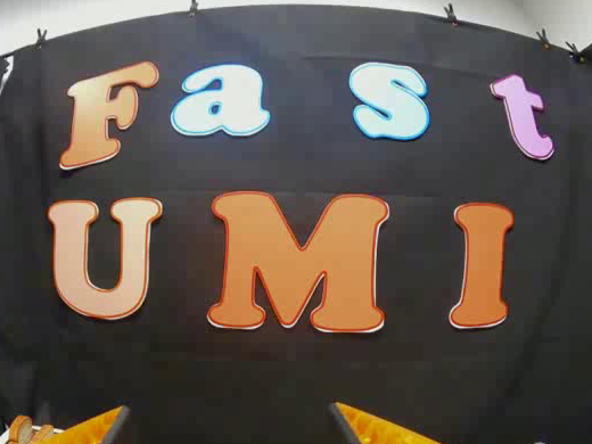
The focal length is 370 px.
Which has the larger depth value, point (151,408) or point (320,47)?
point (320,47)
how far away is point (327,122) from the camera in this shot
[meters] A rough figure will do.
around 0.79 m
Could you estimate how far point (196,216) is from the camera? [meters] A rough figure will do.
around 0.76 m
